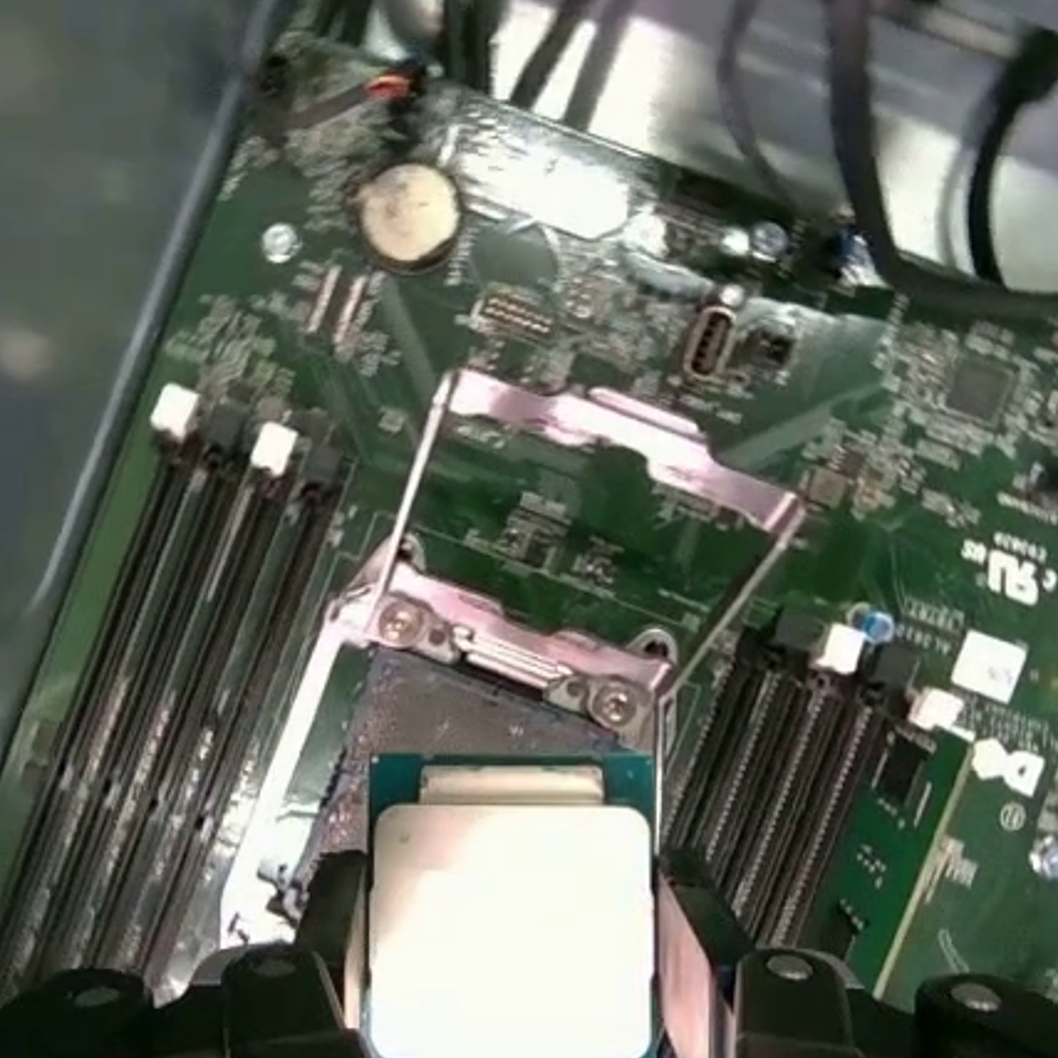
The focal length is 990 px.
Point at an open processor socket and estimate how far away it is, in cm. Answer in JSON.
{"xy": [472, 682], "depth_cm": 20.1}
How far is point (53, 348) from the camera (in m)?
0.168
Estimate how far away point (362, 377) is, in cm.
20.7
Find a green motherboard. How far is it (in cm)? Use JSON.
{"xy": [955, 400], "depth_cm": 20.5}
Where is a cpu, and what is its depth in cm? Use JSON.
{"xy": [509, 915], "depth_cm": 14.9}
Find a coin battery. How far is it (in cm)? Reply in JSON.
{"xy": [405, 214], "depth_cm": 20.1}
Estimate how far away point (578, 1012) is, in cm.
14.8
